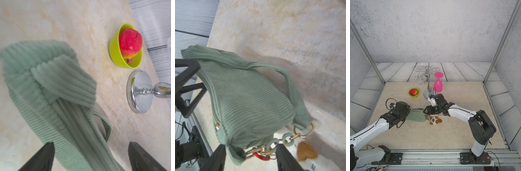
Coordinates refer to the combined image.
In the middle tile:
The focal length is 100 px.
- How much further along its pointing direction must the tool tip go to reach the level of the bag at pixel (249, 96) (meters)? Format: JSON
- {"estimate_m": 0.06}
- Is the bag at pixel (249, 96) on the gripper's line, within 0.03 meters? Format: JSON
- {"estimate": true}
